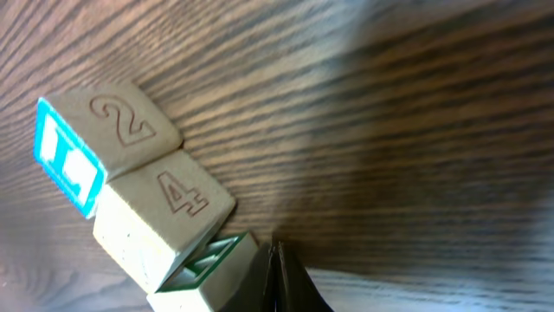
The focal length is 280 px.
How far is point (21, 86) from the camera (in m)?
0.14
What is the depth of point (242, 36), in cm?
7.7
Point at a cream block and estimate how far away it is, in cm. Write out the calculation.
Pixel: (166, 204)
Edge pixels: (112, 256), (202, 169)
Size in pixels = √((202 - 112)² + (256 - 169)²) = 125 px
Real size ≈ 4.1 cm
Distance = focal length · real size / size in pixels = 280 · 4.1 / 125 = 9.2 cm
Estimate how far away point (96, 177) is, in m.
0.08
